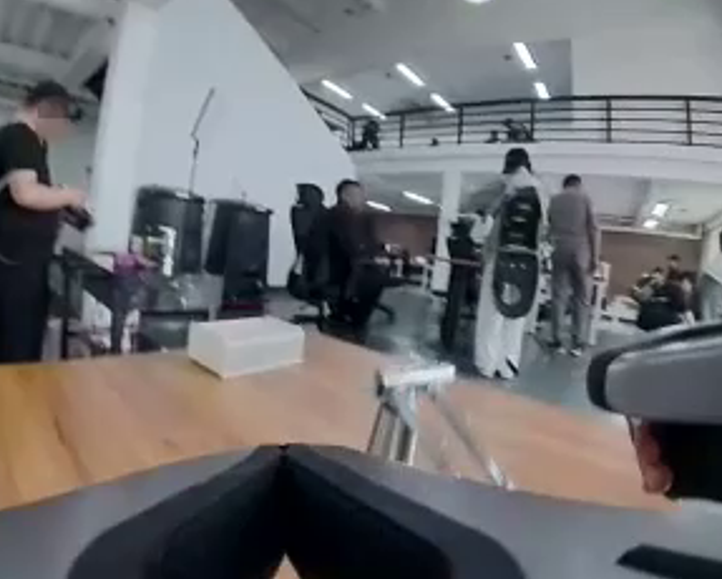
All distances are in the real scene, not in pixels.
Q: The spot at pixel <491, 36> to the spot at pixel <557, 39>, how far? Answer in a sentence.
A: The distance separating the spot at pixel <491, 36> and the spot at pixel <557, 39> is roughly 1.25 m.
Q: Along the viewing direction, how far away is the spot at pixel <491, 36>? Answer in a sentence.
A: The spot at pixel <491, 36> has a depth from the camera of 6.54 m.
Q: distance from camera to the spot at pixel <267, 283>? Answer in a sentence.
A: From the lens, the spot at pixel <267, 283> is about 4.42 m away.
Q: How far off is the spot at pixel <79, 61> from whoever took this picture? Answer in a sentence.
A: From where the picture was taken, the spot at pixel <79, 61> is about 2.98 m away.
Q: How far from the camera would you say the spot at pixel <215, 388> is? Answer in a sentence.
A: The range from the camera to the spot at pixel <215, 388> is 0.70 m.
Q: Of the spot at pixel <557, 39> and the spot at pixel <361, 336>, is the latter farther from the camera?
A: Nope.
